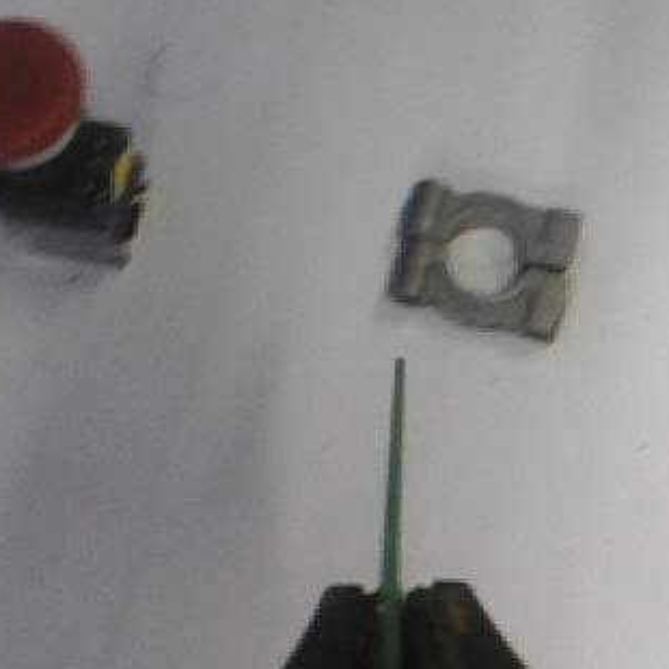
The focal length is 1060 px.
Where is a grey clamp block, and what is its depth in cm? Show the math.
Position in the image: (527, 307)
Opposite edges: (403, 243), (565, 277)
Apparent size = sqrt((565 - 403)^2 + (277 - 243)^2) = 166 px
True size ≈ 4.9 cm
Depth = focal length * true size / apparent size = 1060 * 4.9 / 166 = 31.3 cm
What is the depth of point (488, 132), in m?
0.34
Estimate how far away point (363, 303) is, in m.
0.33
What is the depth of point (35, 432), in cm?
31.8
